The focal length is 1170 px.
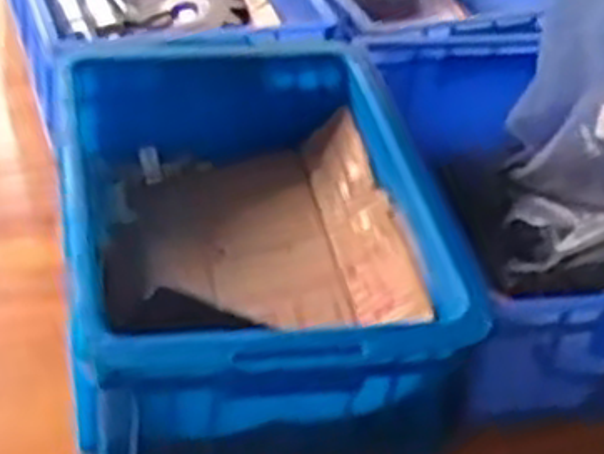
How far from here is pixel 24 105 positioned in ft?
4.165

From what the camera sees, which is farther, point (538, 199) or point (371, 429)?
point (538, 199)

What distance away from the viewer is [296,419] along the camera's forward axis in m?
0.895

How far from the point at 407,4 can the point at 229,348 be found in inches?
31.94

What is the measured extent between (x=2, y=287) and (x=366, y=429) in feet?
1.170

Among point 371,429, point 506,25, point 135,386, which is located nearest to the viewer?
point 135,386

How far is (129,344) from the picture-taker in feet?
2.594

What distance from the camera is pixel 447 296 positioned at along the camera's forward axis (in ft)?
2.956

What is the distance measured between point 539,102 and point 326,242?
28.3 centimetres

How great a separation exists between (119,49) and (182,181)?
0.468ft

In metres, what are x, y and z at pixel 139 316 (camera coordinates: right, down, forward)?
(-0.137, 0.075, 0.988)

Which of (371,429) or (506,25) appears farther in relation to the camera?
(506,25)

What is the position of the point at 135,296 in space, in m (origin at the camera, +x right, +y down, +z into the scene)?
(-0.141, 0.059, 0.997)

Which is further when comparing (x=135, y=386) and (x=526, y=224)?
(x=526, y=224)

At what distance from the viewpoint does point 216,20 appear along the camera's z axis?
1.318m

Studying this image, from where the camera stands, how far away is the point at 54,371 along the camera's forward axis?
1000 millimetres

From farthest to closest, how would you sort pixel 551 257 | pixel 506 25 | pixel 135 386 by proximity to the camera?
pixel 506 25
pixel 551 257
pixel 135 386

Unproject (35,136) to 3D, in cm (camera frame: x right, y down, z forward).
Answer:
(-29.0, -9.8, 125.8)

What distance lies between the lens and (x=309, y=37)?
116.0 centimetres

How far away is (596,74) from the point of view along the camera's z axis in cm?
117.5

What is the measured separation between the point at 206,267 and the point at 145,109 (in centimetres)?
18.5

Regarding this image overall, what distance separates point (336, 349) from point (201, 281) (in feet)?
0.738

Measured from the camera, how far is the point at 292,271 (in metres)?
1.027
